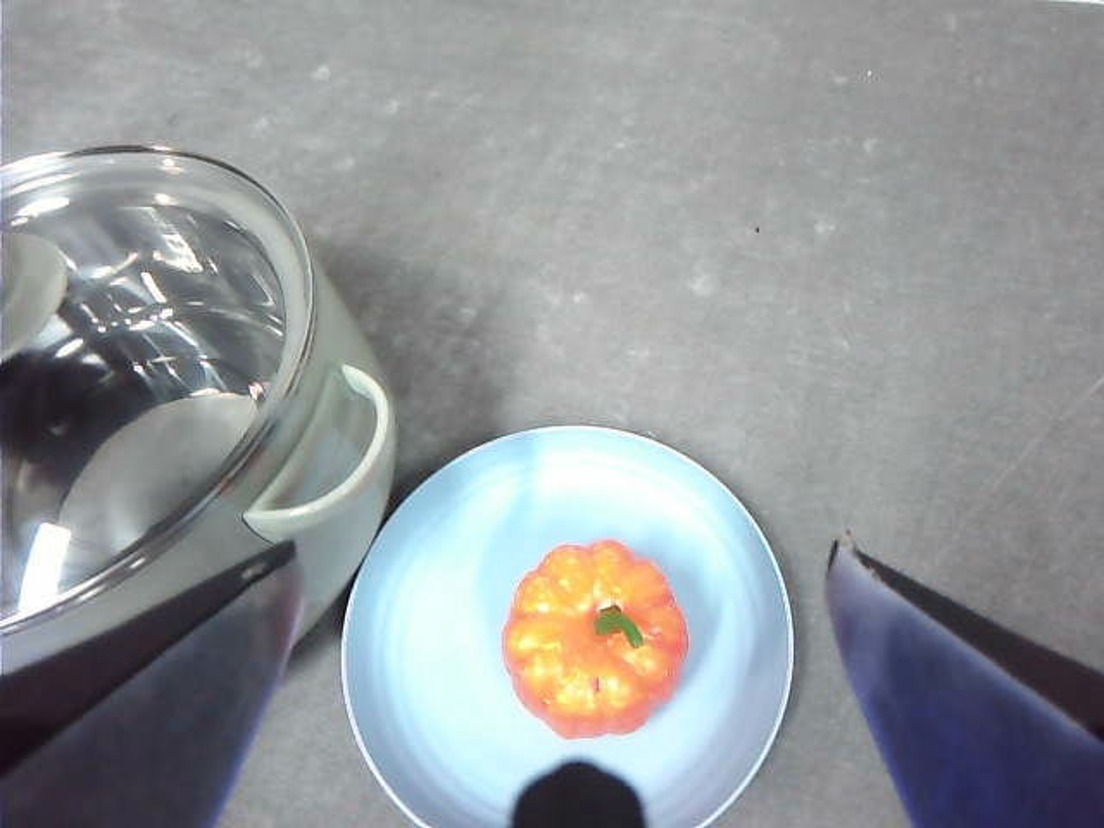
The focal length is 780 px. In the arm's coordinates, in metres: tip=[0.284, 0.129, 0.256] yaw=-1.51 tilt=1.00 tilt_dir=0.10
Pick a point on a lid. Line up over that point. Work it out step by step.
Lid: at (156, 276)
Where the gripper would land: (594, 808)
Offset right in the image ≈ -0.208 m
Offset up in the image ≈ 0.218 m
Image right, in the arm's axes = (cos(yaw), sin(yaw)) = (cos(-1.51), sin(-1.51)) = (0.061, -0.998)
Image up, in the arm's axes = (-sin(yaw), cos(yaw)) = (0.998, 0.061)
Move = offset right · image right + offset up · image up = -0.208 · (0.061, -0.998) + 0.218 · (0.998, 0.061) = (0.205, 0.221) m
Target = tip + move = (0.284, 0.129) + (0.205, 0.221) = (0.489, 0.350) m
Length of the move = √(0.205² + 0.221²) = 0.301 m
Lined up before the move (within 0.02 m)? 0.301 ≥ 0.02, so no
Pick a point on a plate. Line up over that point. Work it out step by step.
Plate: at (451, 742)
Where the gripper would land: (594, 808)
Offset right in the image ≈ -0.063 m
Offset up in the image ≈ 0.027 m
Image right, in the arm's axes = (cos(yaw), sin(yaw)) = (cos(-1.51), sin(-1.51)) = (0.061, -0.998)
Image up, in the arm's axes = (-sin(yaw), cos(yaw)) = (0.998, 0.061)
Move = offset right · image right + offset up · image up = -0.063 · (0.061, -0.998) + 0.027 · (0.998, 0.061) = (0.023, 0.065) m
Target = tip + move = (0.284, 0.129) + (0.023, 0.065) = (0.307, 0.194) m
Length of the move = √(0.023² + 0.065²) = 0.069 m
Lined up before the move (within 0.02 m)? 0.069 ≥ 0.02, so no
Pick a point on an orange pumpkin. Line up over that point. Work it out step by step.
Orange pumpkin: at (595, 639)
Where the gripper would land: (594, 808)
Offset right in the image ≈ 0.002 m
Offset up in the image ≈ 0.051 m
Image right, in the arm's axes = (cos(yaw), sin(yaw)) = (cos(-1.51), sin(-1.51)) = (0.061, -0.998)
Image up, in the arm's axes = (-sin(yaw), cos(yaw)) = (0.998, 0.061)
Move = offset right · image right + offset up · image up = 0.002 · (0.061, -0.998) + 0.051 · (0.998, 0.061) = (0.051, 0.001) m
Target = tip + move = (0.284, 0.129) + (0.051, 0.001) = (0.335, 0.130) m
Length of the move = √(0.051² + 0.001²) = 0.051 m
Lined up before the move (within 0.02 m)? 0.051 ≥ 0.02, so no
